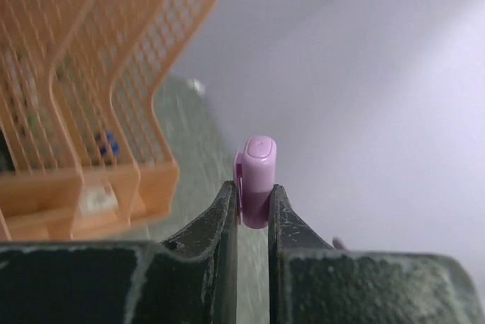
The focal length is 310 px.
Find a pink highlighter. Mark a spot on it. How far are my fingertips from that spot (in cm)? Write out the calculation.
Where the fingertips would meet: at (258, 191), depth ≈ 14.9 cm
Pink highlighter: at (255, 160), depth ≈ 12.5 cm
Ahead = object depth − fingertip depth = 12.5 − 14.9 = -2.4 cm
Right of the fingertips ≈ 0.0 cm
Down from the fingertips ≈ -1.6 cm
Straight-line distance = √(ahead² + right² + down²) = √((-2.4)² + 0.0² + (-1.6)²) = 2.9 cm
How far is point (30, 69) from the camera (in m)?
0.42
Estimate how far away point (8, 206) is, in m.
0.29
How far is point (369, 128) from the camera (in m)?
0.79
